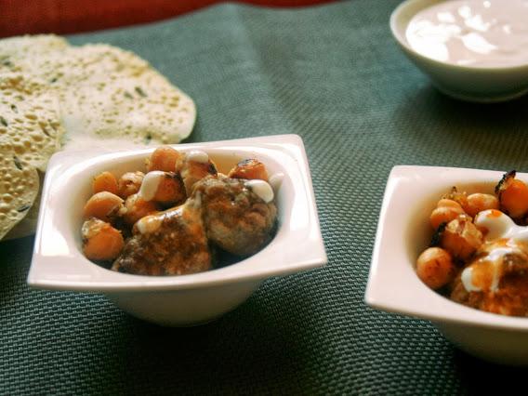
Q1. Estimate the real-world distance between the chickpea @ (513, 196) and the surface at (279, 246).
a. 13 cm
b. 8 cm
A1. b. 8 cm

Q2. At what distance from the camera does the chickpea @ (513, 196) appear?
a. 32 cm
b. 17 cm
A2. a. 32 cm

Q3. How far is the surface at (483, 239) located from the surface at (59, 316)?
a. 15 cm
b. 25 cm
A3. a. 15 cm

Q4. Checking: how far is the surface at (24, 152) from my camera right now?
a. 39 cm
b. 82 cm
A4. a. 39 cm

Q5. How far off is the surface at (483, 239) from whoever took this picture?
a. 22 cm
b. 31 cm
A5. b. 31 cm

